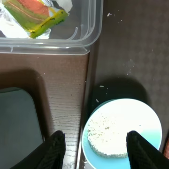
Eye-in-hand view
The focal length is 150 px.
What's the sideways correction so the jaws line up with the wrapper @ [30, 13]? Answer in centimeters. 7.7cm to the left
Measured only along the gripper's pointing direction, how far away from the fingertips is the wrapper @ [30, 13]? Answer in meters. 0.129m
